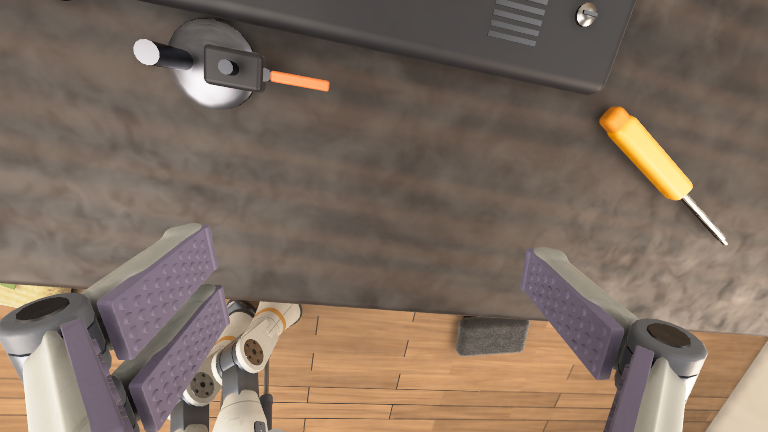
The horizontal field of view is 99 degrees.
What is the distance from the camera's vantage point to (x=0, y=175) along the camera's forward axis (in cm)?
29.3

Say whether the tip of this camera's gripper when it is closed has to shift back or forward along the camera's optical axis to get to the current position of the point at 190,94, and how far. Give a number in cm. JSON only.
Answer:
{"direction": "forward", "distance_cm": 15.1}

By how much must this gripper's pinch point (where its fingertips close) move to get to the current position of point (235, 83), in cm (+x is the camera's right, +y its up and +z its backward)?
(-10.8, 12.2, -11.6)

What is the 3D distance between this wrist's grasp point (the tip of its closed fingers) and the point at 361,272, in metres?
0.25

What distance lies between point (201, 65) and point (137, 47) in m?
0.06

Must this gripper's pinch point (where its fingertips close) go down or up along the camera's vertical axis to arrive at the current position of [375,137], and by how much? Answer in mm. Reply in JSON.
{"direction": "up", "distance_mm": 100}

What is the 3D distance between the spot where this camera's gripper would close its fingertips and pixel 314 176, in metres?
0.22

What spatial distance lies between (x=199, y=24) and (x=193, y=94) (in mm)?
55

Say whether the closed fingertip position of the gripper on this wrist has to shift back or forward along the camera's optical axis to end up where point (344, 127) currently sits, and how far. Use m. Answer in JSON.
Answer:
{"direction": "forward", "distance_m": 0.185}

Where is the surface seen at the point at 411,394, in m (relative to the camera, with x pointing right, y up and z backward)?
(0.123, -0.799, -1.465)

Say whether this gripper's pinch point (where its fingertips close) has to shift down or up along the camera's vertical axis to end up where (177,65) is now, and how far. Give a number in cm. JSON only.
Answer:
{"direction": "up", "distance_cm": 13.8}

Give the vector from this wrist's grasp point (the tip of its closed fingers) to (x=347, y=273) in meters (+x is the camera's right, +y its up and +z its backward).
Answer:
(-0.038, -0.043, -0.241)

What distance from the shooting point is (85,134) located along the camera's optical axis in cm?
29.0

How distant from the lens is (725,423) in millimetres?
1766

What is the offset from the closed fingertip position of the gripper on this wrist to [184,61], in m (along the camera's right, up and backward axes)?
(-0.153, 0.144, -0.127)

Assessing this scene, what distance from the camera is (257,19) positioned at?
26.0 centimetres

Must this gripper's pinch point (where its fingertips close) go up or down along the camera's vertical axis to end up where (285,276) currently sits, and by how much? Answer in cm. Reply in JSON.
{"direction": "down", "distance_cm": 4.5}

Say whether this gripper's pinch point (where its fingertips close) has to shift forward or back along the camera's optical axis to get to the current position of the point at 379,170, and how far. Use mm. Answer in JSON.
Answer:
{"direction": "forward", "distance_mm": 204}

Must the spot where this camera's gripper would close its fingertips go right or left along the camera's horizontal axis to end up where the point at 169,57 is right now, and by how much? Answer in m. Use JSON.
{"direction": "left", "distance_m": 0.150}

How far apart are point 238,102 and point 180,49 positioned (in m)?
0.05
